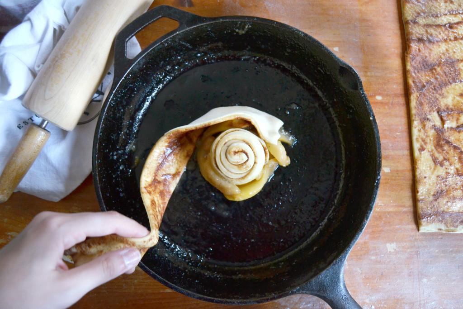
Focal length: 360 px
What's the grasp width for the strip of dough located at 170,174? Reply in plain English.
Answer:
The strip of dough located at 170,174: about 4.2cm.
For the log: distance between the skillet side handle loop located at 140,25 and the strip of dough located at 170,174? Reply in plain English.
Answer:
They're about 15.5cm apart.
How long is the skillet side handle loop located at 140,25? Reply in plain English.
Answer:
Roughly 8.3cm at its longest.
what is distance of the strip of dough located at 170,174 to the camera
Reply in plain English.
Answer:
The camera is 39.0cm from the strip of dough located at 170,174.
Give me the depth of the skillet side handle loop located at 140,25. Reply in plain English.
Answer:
It's 35.8cm away.
